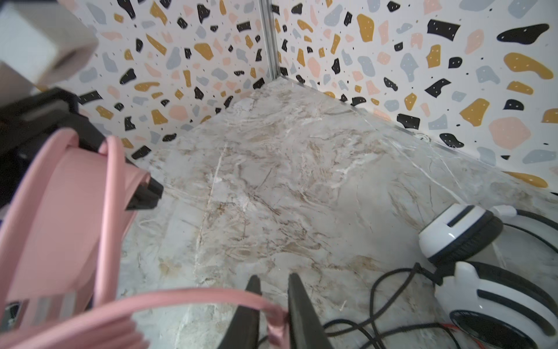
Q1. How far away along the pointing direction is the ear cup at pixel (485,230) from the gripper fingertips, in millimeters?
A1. 121 millimeters.

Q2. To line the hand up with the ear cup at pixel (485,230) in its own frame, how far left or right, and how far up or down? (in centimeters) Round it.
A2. 26 centimeters right and 8 centimeters down.

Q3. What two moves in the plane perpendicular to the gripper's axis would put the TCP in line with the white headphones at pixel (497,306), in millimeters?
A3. 236 millimeters right and 122 millimeters down.

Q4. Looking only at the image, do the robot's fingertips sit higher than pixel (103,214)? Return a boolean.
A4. False.

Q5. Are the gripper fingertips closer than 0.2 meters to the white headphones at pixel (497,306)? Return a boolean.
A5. False

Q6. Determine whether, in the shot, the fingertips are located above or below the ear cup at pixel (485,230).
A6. Below.

